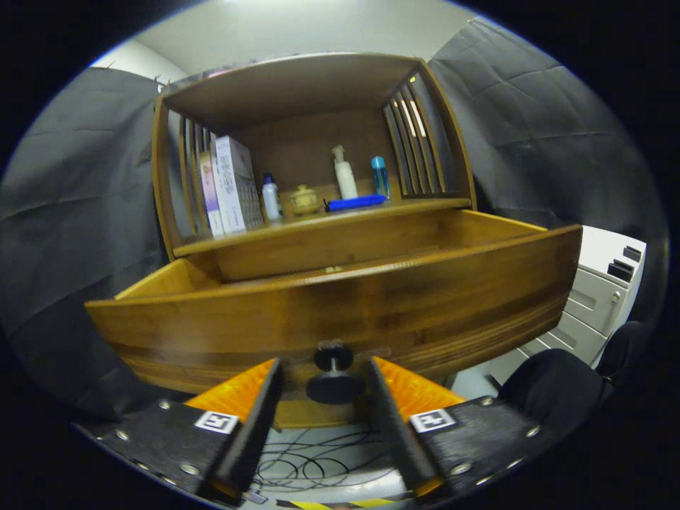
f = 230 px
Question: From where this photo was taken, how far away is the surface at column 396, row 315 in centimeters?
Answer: 14.2 cm

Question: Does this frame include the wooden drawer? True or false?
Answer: true

